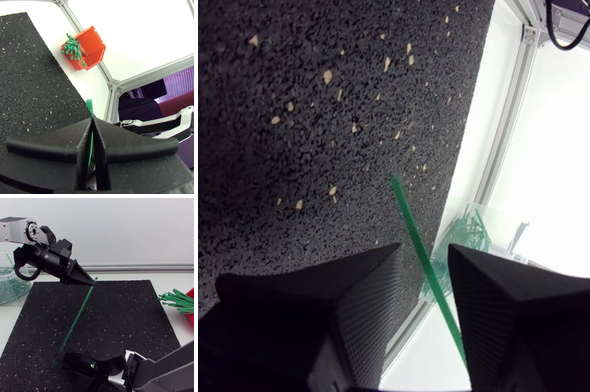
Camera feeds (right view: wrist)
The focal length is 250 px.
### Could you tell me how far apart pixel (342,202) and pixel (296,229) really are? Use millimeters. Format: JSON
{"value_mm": 33}

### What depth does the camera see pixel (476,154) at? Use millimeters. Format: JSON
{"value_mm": 470}

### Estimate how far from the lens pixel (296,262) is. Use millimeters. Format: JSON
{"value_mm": 121}

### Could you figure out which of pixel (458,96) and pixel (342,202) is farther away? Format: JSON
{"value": "pixel (458,96)"}

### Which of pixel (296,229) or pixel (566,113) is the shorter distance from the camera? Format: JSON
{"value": "pixel (296,229)"}

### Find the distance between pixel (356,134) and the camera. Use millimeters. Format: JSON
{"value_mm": 121}

